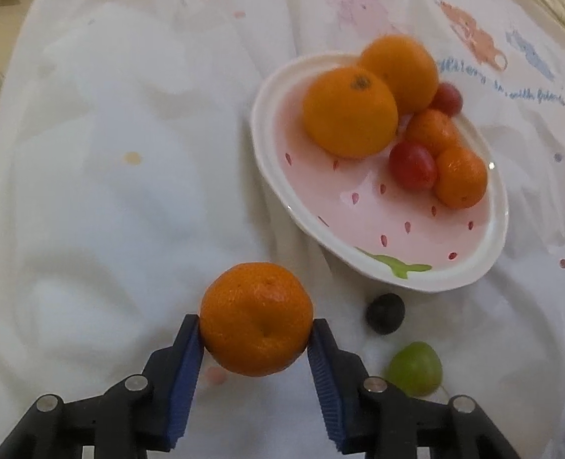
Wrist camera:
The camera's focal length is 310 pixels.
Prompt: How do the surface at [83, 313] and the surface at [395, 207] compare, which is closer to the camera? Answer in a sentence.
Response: The surface at [83, 313] is the nearer one.

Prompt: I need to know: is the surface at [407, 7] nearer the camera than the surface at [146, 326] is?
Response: No.

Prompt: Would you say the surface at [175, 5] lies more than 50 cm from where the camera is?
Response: No.

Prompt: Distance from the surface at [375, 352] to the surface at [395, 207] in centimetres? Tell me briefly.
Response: approx 9.6 cm

